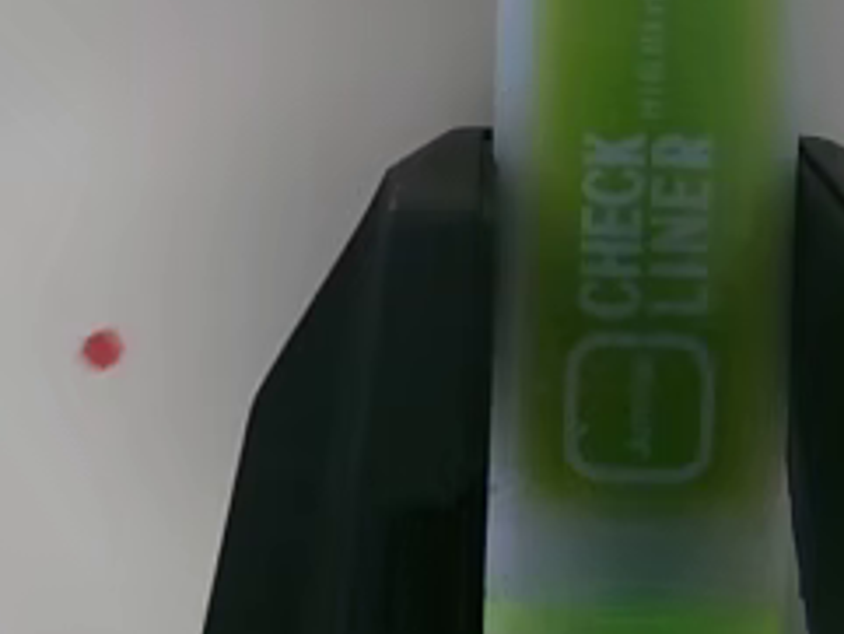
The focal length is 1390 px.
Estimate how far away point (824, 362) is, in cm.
10.5
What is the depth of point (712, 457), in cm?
10.9
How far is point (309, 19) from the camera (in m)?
0.14
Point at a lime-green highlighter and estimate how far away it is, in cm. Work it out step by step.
Position in the image: (646, 141)
Edges: (501, 182), (788, 186)
Apparent size = √((788 - 501)² + (186 - 182)²) = 287 px
Actual size ≈ 2.3 cm
Depth = focal length × actual size / apparent size = 1390 × 2.3 / 287 = 11.1 cm
